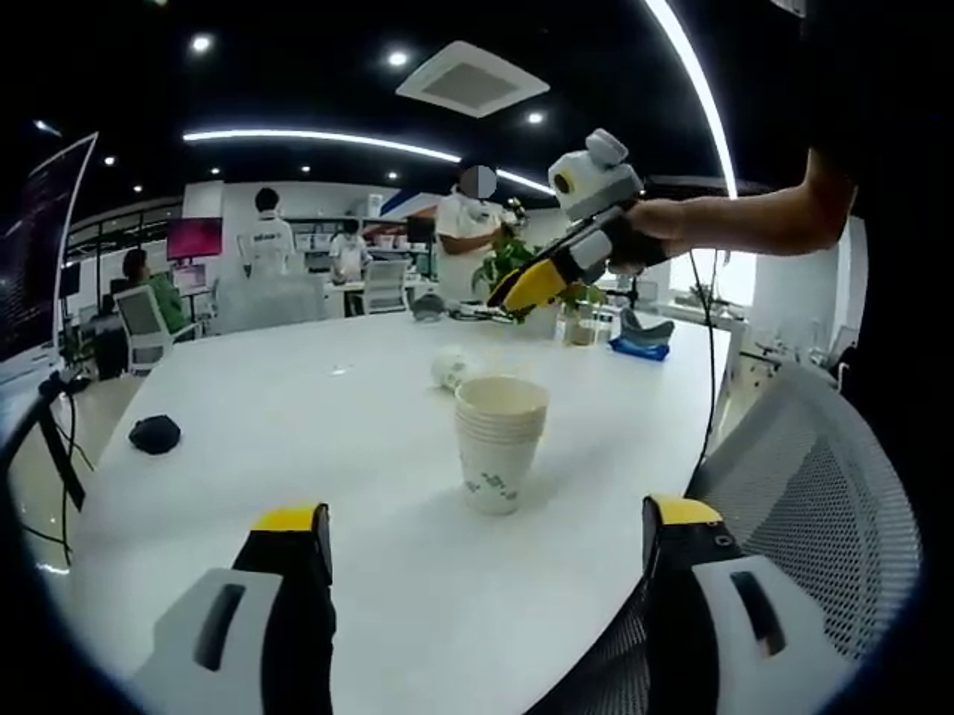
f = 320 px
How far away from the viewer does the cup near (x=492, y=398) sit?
Estimated at 27.6 centimetres.
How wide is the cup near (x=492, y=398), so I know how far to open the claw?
Just about 5.9 centimetres.
